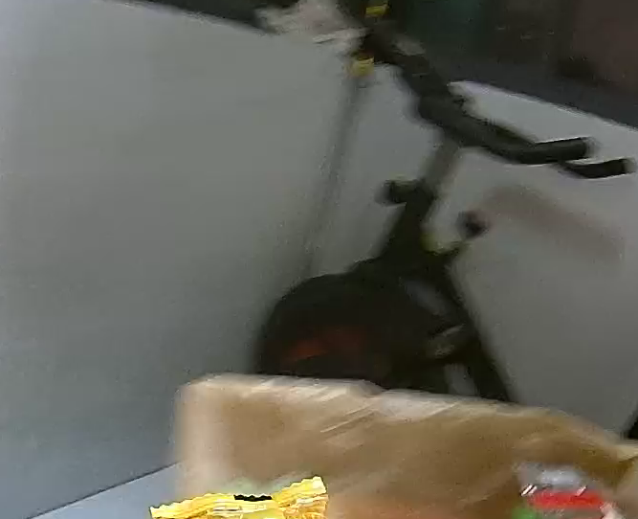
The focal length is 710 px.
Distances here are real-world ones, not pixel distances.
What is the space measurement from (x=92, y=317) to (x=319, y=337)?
0.464 m

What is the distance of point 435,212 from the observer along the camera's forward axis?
1.414m

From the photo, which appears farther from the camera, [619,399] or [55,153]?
[619,399]

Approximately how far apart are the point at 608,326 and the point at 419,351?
16.24 inches

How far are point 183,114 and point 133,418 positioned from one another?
614mm

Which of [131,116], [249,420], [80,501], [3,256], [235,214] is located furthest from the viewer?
[235,214]

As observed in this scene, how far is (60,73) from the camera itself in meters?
1.059

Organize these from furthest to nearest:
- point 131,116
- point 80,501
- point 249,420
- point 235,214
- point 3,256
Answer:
1. point 235,214
2. point 80,501
3. point 131,116
4. point 3,256
5. point 249,420

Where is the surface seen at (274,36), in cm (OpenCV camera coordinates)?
(-8.6, -47.0, 145.2)

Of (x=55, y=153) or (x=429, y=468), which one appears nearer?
(x=429, y=468)

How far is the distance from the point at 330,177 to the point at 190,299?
48.7 centimetres

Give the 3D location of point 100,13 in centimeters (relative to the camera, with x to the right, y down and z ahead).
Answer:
(-34.4, -41.5, 109.4)

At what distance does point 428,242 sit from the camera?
4.365 ft

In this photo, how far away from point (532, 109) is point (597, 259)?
0.343m

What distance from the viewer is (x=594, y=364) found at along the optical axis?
139.0 centimetres

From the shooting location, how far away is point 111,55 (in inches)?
44.76

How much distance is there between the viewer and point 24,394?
1.152 metres

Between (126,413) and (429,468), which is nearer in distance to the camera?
(429,468)

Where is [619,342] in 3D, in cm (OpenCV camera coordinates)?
(61.2, 14.7, 136.0)

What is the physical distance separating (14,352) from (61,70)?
1.553 ft

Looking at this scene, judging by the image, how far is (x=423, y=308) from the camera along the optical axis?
131.5 centimetres

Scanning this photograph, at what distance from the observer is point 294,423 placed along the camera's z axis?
383 mm

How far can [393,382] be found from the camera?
1.355 m
